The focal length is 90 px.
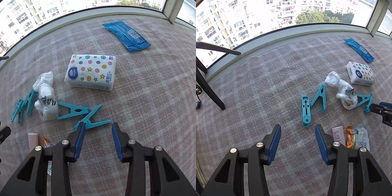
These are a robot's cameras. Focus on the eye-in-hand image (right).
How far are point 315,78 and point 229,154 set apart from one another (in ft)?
0.647

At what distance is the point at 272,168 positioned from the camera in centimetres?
13.0

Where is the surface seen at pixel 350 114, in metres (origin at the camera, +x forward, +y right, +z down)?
(0.163, 0.117, 0.033)

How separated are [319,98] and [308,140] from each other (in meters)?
0.083

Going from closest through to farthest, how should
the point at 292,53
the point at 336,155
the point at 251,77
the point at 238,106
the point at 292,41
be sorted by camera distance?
the point at 336,155 < the point at 238,106 < the point at 251,77 < the point at 292,53 < the point at 292,41

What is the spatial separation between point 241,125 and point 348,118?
0.218 metres

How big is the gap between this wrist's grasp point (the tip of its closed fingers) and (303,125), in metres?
0.031

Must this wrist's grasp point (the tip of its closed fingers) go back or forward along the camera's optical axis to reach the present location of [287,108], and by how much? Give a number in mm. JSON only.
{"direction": "forward", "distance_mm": 44}

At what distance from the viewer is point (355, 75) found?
6.63 inches

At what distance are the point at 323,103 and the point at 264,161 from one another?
5.43 inches

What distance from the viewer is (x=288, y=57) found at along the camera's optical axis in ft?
0.725

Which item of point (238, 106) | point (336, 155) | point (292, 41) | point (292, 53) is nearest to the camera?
point (336, 155)

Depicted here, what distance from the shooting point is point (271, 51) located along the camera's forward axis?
0.234 metres

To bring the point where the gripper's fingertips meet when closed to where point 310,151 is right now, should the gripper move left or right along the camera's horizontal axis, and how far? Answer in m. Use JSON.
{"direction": "right", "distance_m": 0.022}

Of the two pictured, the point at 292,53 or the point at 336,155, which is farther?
the point at 292,53

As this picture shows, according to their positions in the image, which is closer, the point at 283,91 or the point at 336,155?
the point at 336,155

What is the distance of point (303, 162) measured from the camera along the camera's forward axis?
134mm

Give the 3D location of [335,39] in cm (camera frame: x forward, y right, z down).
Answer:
(25.9, 14.7, -21.5)

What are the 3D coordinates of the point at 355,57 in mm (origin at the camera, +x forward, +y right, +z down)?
(225, 190, -130)

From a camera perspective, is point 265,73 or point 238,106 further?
point 265,73

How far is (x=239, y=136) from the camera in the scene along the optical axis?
0.153 m

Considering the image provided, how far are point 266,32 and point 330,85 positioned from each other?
0.253 m

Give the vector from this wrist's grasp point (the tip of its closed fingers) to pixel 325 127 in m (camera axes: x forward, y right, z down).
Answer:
(0.028, 0.052, 0.012)

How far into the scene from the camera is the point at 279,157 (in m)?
0.140

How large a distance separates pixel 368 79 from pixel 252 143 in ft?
0.949

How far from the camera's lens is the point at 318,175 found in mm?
122

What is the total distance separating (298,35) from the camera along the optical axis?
10.12 inches
